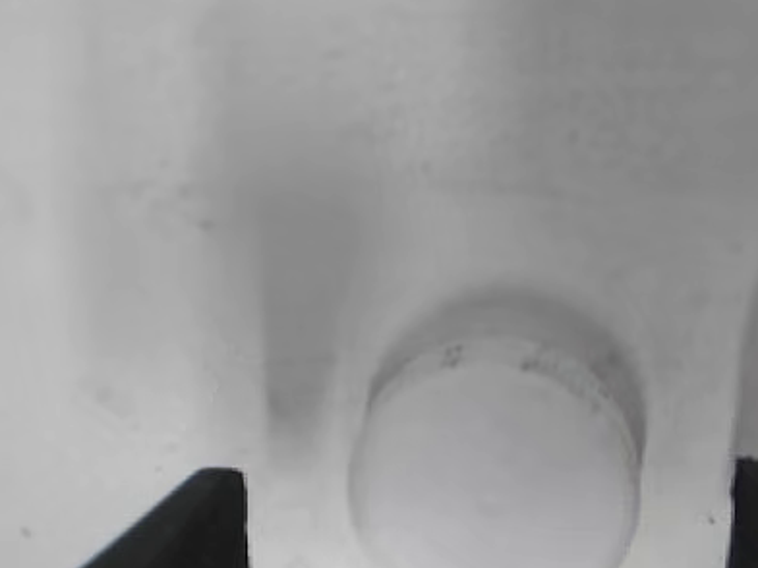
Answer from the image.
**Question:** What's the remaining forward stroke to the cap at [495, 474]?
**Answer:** 0.3 inches

